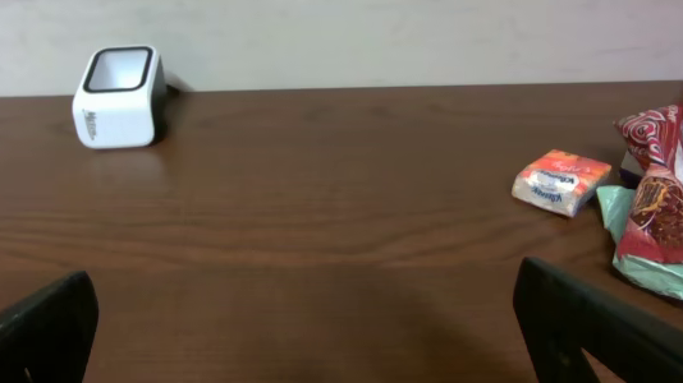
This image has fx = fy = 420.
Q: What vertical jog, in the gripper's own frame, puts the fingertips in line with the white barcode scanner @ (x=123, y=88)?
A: The gripper's vertical error to the white barcode scanner @ (x=123, y=88), expressed in its own frame, is 5.8 cm down.
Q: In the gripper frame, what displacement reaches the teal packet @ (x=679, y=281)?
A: The TCP reaches the teal packet @ (x=679, y=281) after a tool-frame translation of 24.8 cm right, 11.7 cm down and 13.9 cm forward.
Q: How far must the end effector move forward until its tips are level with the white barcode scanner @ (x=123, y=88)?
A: Roughly 37.9 cm.
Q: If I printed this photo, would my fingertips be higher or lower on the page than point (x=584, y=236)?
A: The fingertips are lower in the photo.
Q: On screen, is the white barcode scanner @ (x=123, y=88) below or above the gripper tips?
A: The white barcode scanner @ (x=123, y=88) appears above the gripper tips in the image.
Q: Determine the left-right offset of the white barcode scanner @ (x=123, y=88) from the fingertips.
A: Roughly 19.8 cm left for the white barcode scanner @ (x=123, y=88).
